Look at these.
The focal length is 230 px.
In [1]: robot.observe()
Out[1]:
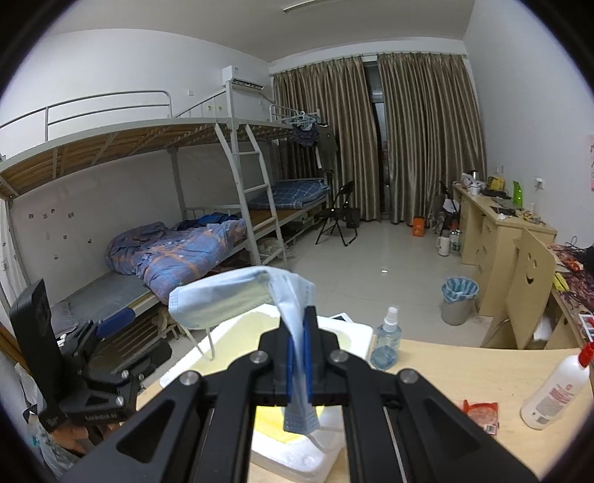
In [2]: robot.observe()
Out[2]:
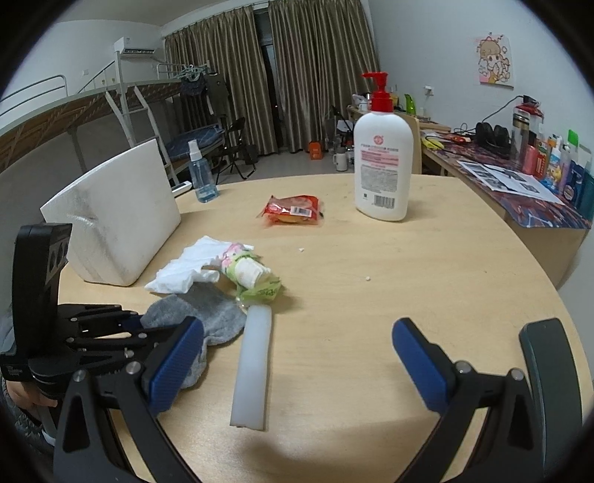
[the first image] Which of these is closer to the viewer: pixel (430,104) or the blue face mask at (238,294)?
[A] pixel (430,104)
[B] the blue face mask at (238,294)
B
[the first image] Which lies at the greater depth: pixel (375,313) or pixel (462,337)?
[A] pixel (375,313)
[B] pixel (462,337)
A
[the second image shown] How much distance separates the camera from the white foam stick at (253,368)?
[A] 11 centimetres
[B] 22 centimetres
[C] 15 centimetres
C
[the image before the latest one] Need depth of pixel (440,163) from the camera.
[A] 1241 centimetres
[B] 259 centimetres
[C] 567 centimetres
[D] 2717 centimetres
B
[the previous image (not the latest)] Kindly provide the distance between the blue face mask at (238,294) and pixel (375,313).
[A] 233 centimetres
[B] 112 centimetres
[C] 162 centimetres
C
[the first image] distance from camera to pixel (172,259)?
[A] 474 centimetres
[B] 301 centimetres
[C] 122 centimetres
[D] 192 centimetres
C
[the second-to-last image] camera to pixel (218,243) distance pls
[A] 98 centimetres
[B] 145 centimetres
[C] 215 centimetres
B
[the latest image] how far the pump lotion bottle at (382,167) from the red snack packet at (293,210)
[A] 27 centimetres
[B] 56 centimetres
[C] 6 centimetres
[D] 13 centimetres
D
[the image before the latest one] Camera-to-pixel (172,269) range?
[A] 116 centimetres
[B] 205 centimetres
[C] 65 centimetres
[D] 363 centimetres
A
